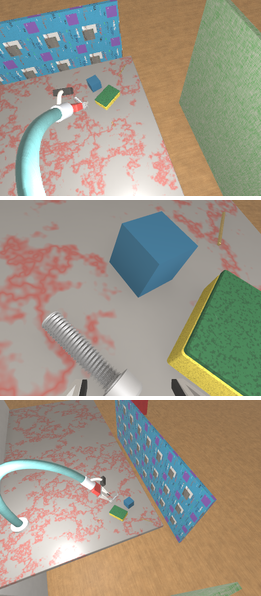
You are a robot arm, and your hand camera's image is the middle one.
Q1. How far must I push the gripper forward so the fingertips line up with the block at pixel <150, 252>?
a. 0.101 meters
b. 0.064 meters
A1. b. 0.064 meters

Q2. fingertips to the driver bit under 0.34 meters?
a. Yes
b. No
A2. a. Yes

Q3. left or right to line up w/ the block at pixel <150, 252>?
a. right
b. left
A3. a. right

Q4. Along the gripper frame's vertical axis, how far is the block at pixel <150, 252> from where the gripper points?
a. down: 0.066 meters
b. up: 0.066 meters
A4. b. up: 0.066 meters

